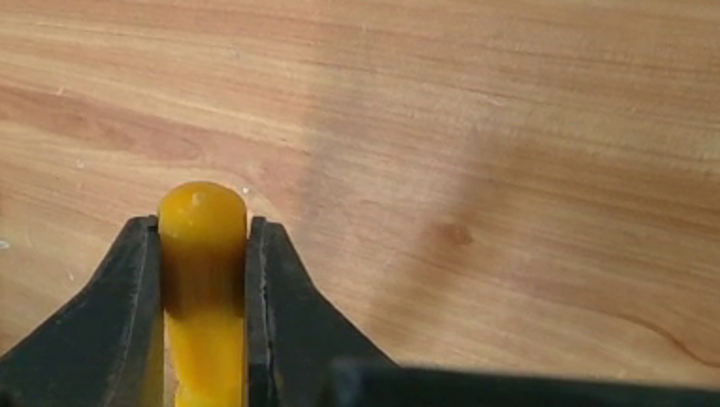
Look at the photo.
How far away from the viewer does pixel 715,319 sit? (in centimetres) Somewhere near 19.2cm.
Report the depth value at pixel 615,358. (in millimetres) It's roughly 201mm from the lens.
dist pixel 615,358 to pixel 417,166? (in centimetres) I'd say 6.3cm.
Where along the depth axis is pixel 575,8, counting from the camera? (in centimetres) About 19.5cm from the camera.
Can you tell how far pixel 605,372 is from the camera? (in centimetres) Looks like 20.3cm.
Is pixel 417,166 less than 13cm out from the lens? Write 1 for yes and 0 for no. 0
